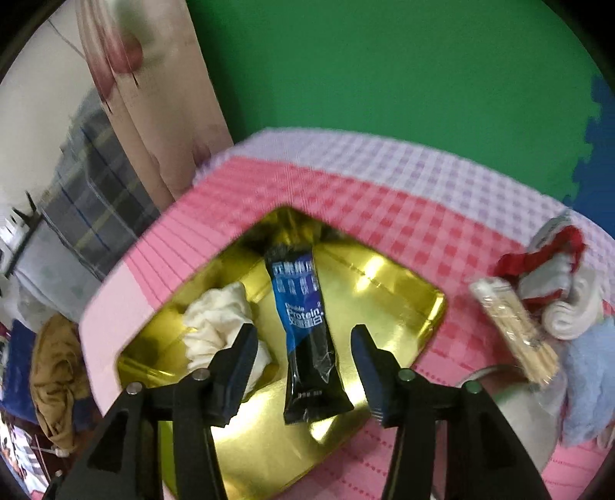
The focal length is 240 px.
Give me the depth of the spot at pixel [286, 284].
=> 7.9 in
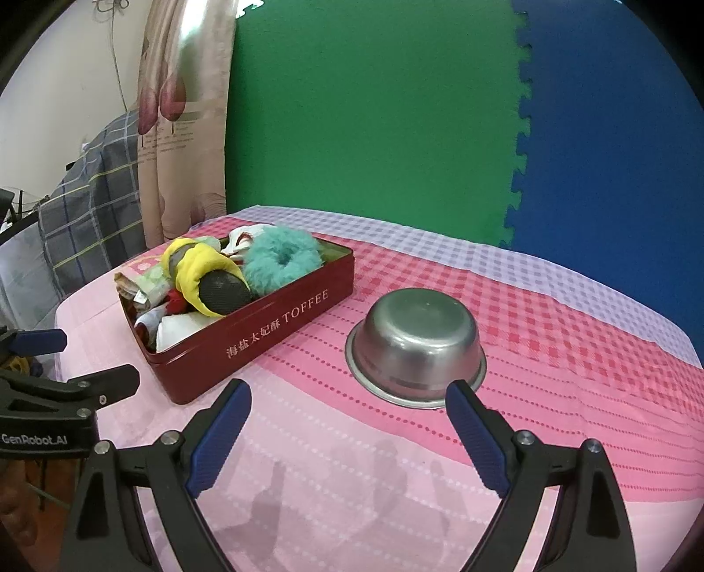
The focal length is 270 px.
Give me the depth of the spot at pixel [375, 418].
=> 7.0 in
